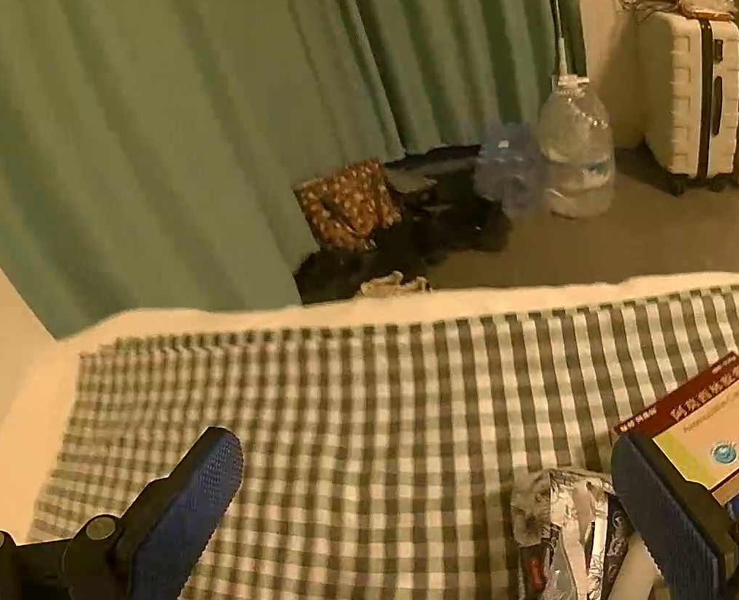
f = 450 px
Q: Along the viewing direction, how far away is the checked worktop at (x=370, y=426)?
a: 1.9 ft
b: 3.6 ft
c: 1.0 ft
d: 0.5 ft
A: c
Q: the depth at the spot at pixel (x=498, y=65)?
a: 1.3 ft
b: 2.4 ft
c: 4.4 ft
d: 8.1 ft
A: c
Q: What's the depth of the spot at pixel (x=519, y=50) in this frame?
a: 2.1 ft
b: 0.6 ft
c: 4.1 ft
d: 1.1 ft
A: c
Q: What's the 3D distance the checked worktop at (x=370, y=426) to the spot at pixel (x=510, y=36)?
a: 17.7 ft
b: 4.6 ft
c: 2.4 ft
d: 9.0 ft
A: b
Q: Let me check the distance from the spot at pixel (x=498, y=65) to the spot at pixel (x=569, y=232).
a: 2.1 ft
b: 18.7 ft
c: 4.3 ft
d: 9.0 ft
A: a
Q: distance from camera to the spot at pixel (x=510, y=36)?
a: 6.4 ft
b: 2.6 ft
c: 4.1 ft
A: c
